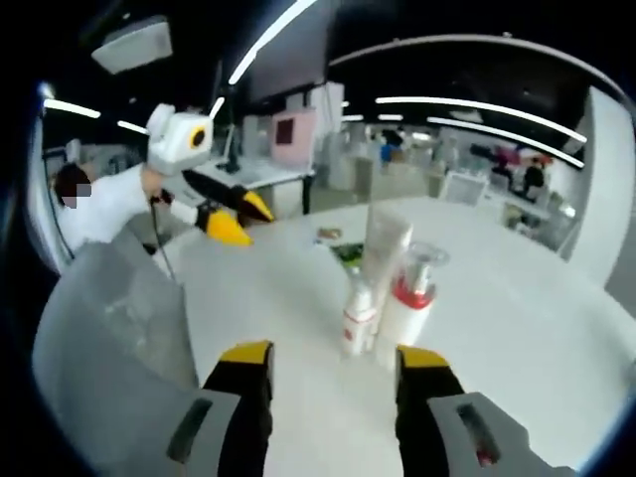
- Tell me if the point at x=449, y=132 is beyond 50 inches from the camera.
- yep
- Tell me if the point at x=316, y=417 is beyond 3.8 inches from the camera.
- yep
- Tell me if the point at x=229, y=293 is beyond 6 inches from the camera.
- yep
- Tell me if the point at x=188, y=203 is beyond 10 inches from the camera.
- nope
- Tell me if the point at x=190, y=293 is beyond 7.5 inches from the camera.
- yep
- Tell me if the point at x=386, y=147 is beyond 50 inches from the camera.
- yep
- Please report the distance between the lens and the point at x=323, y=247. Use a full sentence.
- The distance between the lens and the point at x=323, y=247 is 20.3 inches.
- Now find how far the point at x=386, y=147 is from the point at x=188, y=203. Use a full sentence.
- The distance of the point at x=188, y=203 from the point at x=386, y=147 is about 123.2 inches.
